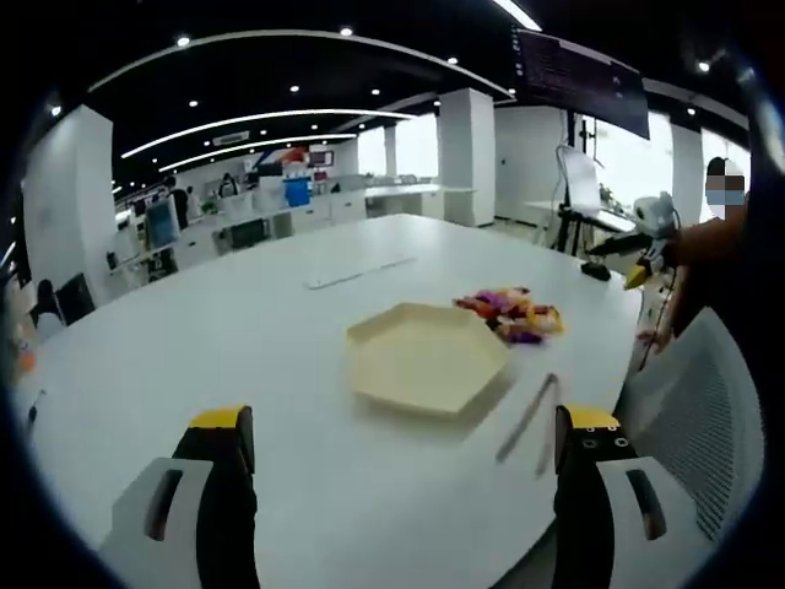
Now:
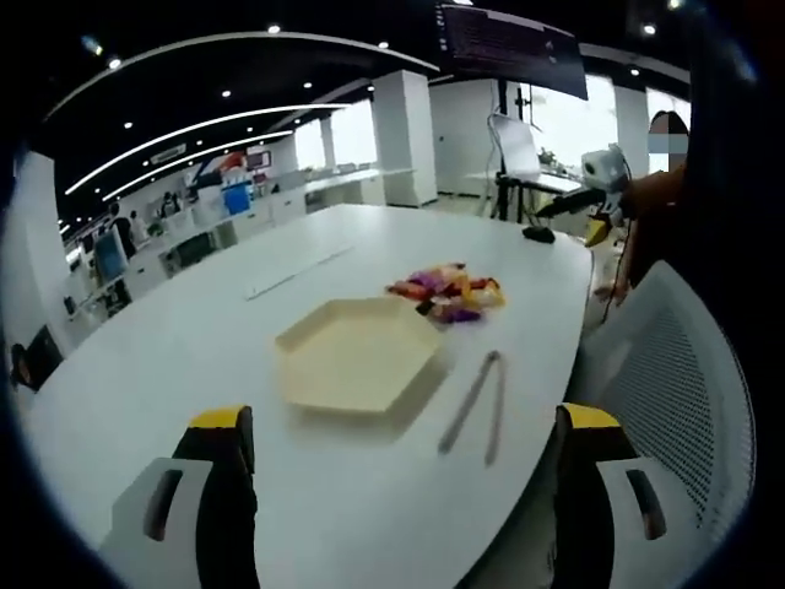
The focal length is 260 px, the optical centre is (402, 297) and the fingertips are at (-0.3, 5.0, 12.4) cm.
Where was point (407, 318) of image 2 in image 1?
[477, 331]
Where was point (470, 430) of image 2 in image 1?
[525, 443]
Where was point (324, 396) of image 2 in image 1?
[393, 391]
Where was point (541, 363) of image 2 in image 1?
[592, 391]
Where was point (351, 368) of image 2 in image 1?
[421, 369]
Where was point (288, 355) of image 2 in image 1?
[359, 348]
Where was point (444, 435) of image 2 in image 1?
[503, 444]
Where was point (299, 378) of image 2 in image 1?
[369, 371]
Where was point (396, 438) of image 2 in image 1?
[459, 441]
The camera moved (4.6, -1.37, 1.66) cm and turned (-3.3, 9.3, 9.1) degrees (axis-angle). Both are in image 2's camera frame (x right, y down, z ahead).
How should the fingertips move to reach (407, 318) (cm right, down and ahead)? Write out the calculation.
Match in image 1: (477, 331)
Lens distortion: too large to triangulate
Depth by eye ≈ 36.7 cm
Right of the camera = (x - centre x) · depth / focal length = (407 - 402) · 36.7 / 260 = 0.7 cm
Down from the camera = (y - centre y) · depth / focal length = (318 - 297) · 36.7 / 260 = 3.0 cm
Offset = (right, down, depth) - fingertips = (0.7, 3.0, 36.7) - (-0.3, 5.0, 12.4) = (1.0, -2.0, 24.3) cm
Between the fingers? no
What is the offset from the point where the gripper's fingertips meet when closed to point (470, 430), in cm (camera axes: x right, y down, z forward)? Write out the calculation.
Match in image 1: (525, 443)
Lens distortion: too large to triangulate
Depth by eye ≈ 22.7 cm
Right of the camera ≈ 6.7 cm
Down from the camera ≈ 13.1 cm
Offset = (right, down, depth) - fingertips = (6.7, 13.1, 22.7) - (-0.3, 5.0, 12.4) = (7.0, 8.1, 10.3) cm
Between the fingers? no
